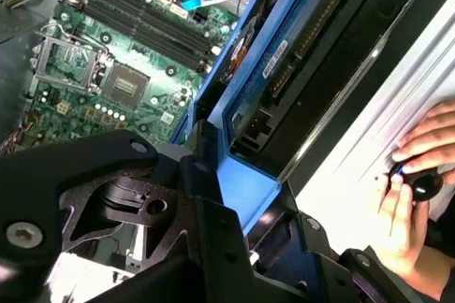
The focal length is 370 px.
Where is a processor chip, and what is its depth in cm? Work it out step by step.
Location: (124, 85)
Opposite edges: (108, 76), (142, 93)
Size in the image = √((142 − 108)² + (93 − 76)²) = 38 px
Real size ≈ 4.0 cm
Depth = focal length × real size ÷ size in the image = 370 × 4.0 ÷ 38 = 38.9 cm
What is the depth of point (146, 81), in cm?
40.7
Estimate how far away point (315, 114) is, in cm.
13.5
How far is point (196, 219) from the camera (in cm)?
9.1
